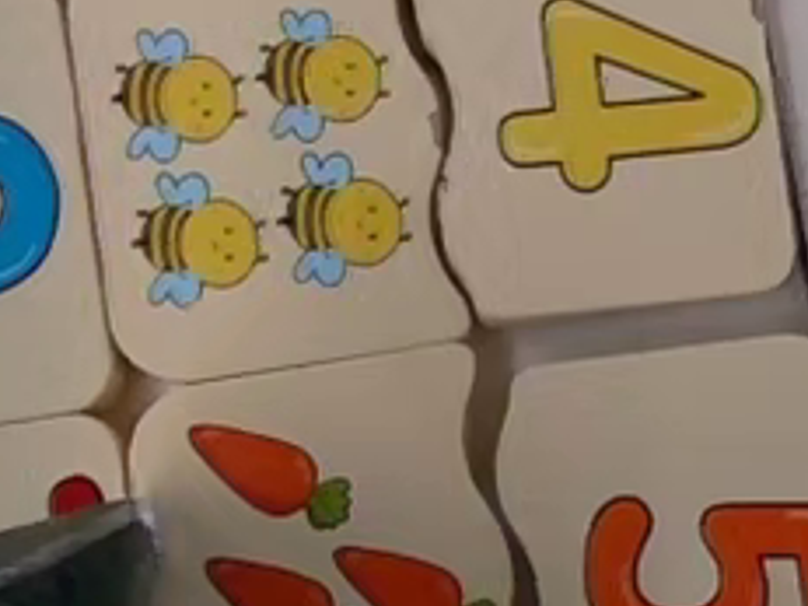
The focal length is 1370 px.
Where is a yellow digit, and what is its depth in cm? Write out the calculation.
Pixel: (585, 134)
Edges: (603, 185), (664, 36)
Size in the image = sqrt((664 - 603)^2 + (185 - 36)^2) = 161 px
Real size ≈ 1.3 cm
Distance = focal length * real size / size in the image = 1370 * 1.3 / 161 = 11.1 cm
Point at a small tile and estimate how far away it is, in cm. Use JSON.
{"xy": [673, 485], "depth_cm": 11.2}
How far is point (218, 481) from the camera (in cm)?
10.9
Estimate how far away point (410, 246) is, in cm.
11.1
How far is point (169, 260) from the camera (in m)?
0.110
